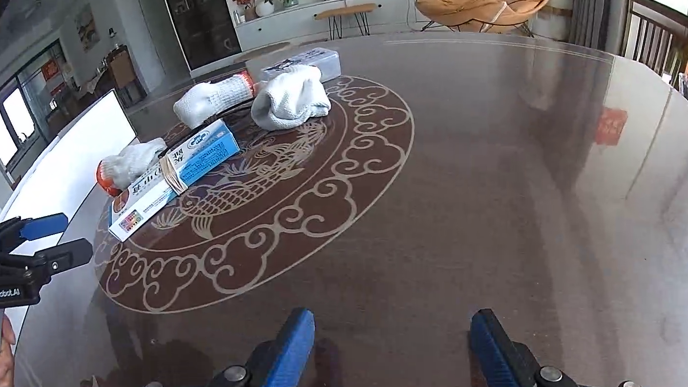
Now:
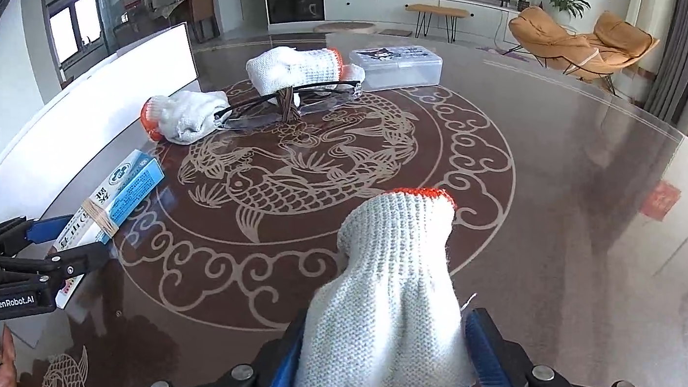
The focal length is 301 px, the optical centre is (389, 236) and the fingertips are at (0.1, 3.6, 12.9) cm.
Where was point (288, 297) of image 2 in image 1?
[241, 267]
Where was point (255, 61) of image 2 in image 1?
[180, 102]
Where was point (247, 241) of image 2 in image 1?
[204, 240]
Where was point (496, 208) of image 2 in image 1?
[398, 152]
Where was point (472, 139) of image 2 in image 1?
[373, 108]
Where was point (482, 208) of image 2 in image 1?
[385, 156]
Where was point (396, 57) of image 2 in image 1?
[297, 63]
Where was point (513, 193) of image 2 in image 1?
[414, 137]
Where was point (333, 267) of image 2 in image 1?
[271, 234]
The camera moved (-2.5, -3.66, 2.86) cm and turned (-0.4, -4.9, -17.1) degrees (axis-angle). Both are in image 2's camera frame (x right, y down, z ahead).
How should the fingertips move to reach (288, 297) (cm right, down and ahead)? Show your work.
Match in image 1: (241, 267)
Lens distortion: significant, but it mostly cancels in the depth
Corrected for the turn = (241, 267) rotated by (0.4, 4.9, 17.1) degrees = (269, 224)
Disparity in y = 224 - 297 = -73 px
Pixels from centre = 224 - 236 = -12 px
Depth = (focal length * move down - pixels from centre * move ahead) / disparity = (301 * (-3.66) - (-12) * 2.86) / (-73) = (-1101.66 - (-34.32)) / (-73) = -1067.34 / (-73) = 14.6 cm
Right of the camera ≈ -5.2 cm
Down from the camera ≈ 3.2 cm
From the fingertips = (right, down, depth) - fingertips = (-5.2, 3.2, 14.6) - (0.1, 3.6, 12.9) = (-5.3, -0.4, 1.7) cm
Between the fingers? no
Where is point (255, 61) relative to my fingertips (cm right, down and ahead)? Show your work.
Match in image 1: (180, 102)
Lens distortion: too large to triangulate
Depth ≈ 21.1 cm
Right of the camera ≈ -11.7 cm
Down from the camera ≈ -15.2 cm
From the fingertips = (right, down, depth) - fingertips = (-11.7, -15.2, 21.1) - (0.1, 3.6, 12.9) = (-11.8, -18.8, 8.2) cm
Between the fingers? no
